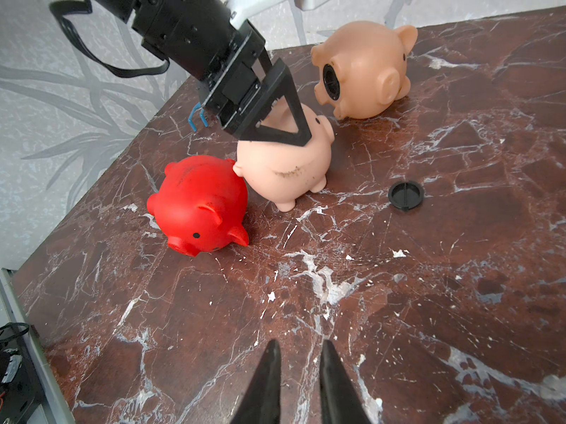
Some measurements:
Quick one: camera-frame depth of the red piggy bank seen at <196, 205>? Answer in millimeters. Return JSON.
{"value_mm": 267}

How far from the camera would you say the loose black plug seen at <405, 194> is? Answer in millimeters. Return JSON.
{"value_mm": 258}

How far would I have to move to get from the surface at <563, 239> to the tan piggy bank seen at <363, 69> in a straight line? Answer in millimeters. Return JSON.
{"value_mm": 245}

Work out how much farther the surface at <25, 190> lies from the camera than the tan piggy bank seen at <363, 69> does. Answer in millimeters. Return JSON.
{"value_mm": 304}

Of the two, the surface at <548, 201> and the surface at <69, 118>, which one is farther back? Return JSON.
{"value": "surface at <69, 118>"}

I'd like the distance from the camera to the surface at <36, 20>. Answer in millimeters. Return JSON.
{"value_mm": 539}

